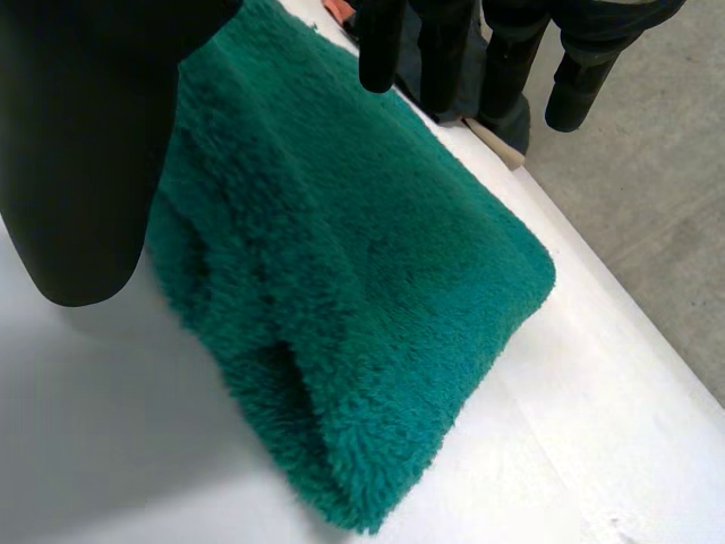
[request] Work out how far the point at (501, 518) is from the camera's viewpoint. Round it.
[reply] ~15 centimetres.
[request] How far apart, point to point, are the point at (156, 453) and the point at (666, 387)? Round it.
[reply] ~47 centimetres.
[request] Which lies at the greater depth: the point at (265, 450) or the point at (163, 493)?
[reply] The point at (265, 450).
